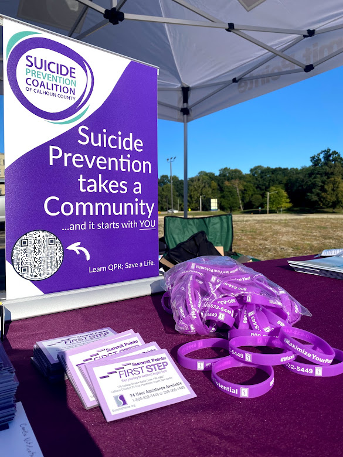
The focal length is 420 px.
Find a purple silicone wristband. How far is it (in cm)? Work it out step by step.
Location: (258, 356)
Edge pixels: (228, 345), (295, 356)
Apparent size = sqrt((295 - 228)^2 + (356 - 345)^2) = 68 px
Real size ≈ 6.4 cm
Distance from the camera = focal length * real size / apparent size = 420 * 6.4 / 68 = 39.5 cm
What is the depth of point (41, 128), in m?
0.576
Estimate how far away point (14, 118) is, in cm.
55.5
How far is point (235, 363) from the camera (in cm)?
40.5
